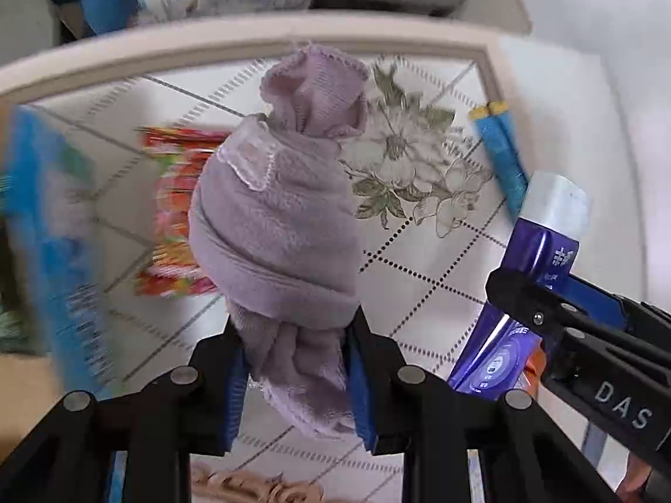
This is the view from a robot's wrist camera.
- I'm curious how wide the lilac towel is.
- 50 millimetres
- I need to know which is nearer the camera, the lilac towel or the purple-white tube.
- The lilac towel
